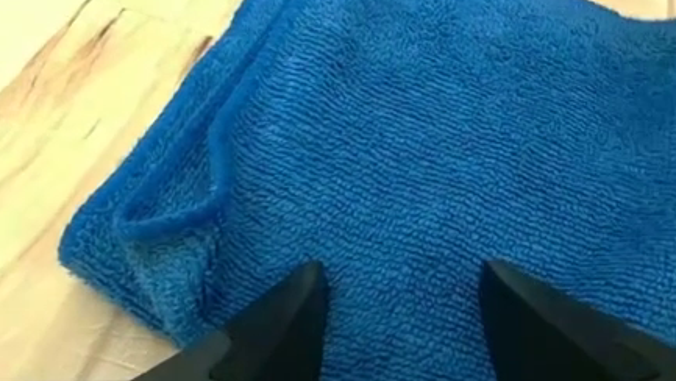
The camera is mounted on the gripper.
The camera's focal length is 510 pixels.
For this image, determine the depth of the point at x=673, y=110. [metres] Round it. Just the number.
0.13
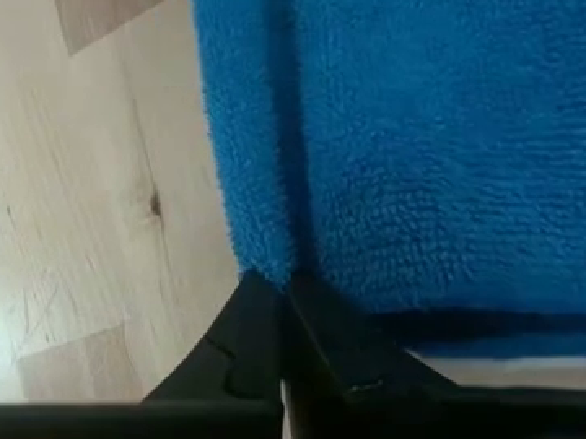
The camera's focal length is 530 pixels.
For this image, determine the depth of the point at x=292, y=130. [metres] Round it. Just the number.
0.11
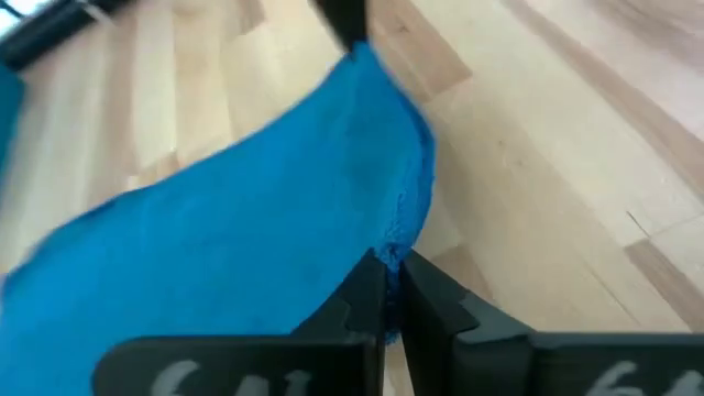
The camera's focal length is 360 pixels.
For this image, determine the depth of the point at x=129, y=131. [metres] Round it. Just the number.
0.28
